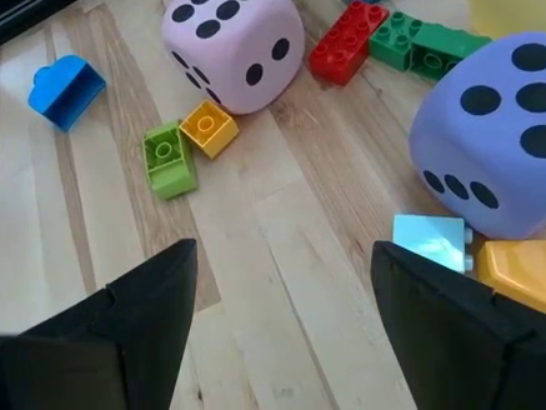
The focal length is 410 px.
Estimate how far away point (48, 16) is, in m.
0.48
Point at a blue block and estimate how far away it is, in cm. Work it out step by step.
Pixel: (68, 84)
Endpoints: (41, 114), (84, 62)
Span in the image = sqrt((84 - 41)^2 + (114 - 62)^2) = 67 px
Physical span: about 6.1 cm
Depth = focal length * physical span / span in the image = 410 * 6.1 / 67 = 37.3 cm
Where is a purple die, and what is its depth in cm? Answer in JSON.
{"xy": [529, 126], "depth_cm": 18.0}
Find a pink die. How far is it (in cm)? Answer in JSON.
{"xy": [231, 26], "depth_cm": 26.6}
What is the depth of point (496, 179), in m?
0.18
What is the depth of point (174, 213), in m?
0.31
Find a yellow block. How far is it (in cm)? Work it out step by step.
Pixel: (210, 128)
Endpoints: (193, 111), (227, 144)
Span in the image = sqrt((227 - 193)^2 + (144 - 111)^2) = 47 px
Physical span: about 3.8 cm
Depth = focal length * physical span / span in the image = 410 * 3.8 / 47 = 33.1 cm
